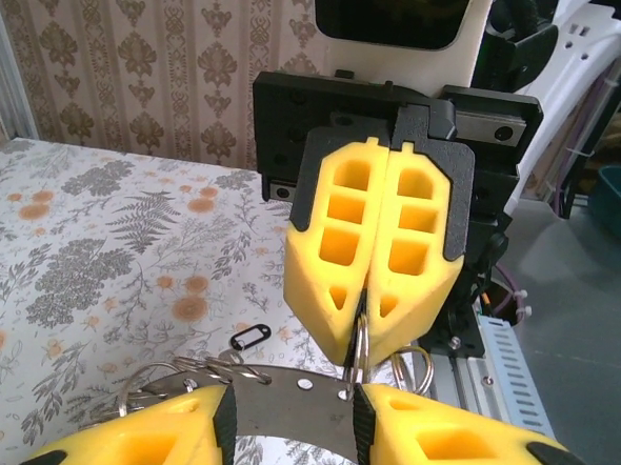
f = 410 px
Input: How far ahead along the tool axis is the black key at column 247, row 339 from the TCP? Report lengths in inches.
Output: about 11.4 in
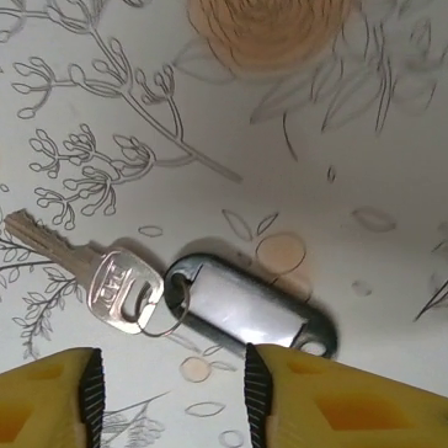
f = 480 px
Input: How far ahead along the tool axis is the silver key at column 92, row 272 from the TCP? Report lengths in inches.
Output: about 1.9 in
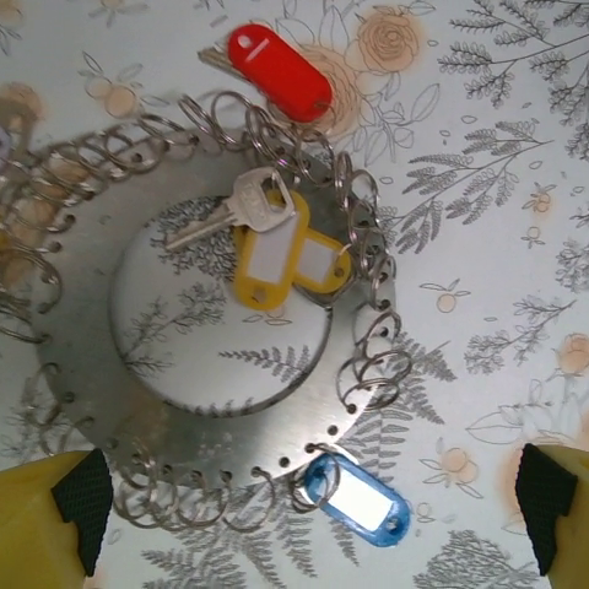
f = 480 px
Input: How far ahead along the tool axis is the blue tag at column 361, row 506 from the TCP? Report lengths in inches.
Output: about 2.6 in
